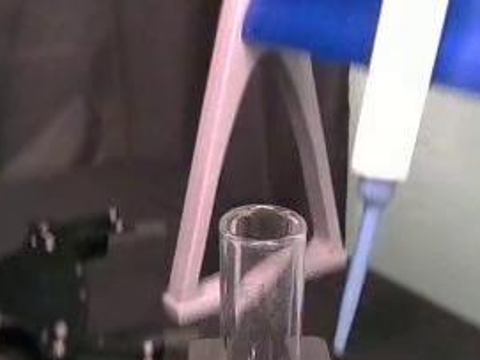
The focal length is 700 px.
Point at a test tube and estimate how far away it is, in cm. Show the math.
Pixel: (263, 321)
Edge pixels: (224, 359), (300, 358)
Size in pixels = √((300 − 224)² + (359 − 358)²) = 76 px
Physical size ≈ 1.5 cm
Distance = focal length × physical size / size in pixels = 700 × 1.5 / 76 = 13.8 cm
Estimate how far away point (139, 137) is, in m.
0.878
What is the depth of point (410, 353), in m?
0.488
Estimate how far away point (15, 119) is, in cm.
78.8
